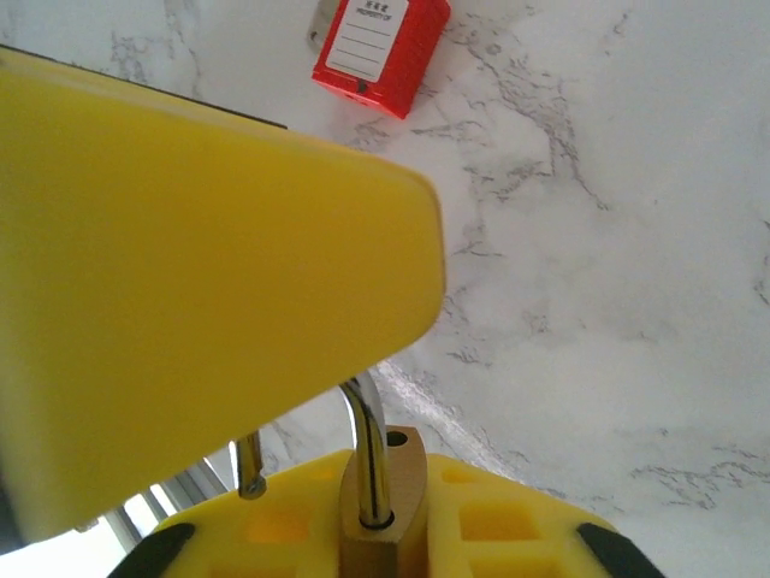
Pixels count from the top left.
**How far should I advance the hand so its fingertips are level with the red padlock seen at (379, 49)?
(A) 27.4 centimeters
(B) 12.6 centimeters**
B

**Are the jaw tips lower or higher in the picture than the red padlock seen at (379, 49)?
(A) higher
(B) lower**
B

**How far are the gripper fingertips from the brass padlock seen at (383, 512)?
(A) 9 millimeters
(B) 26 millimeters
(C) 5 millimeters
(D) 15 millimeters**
B

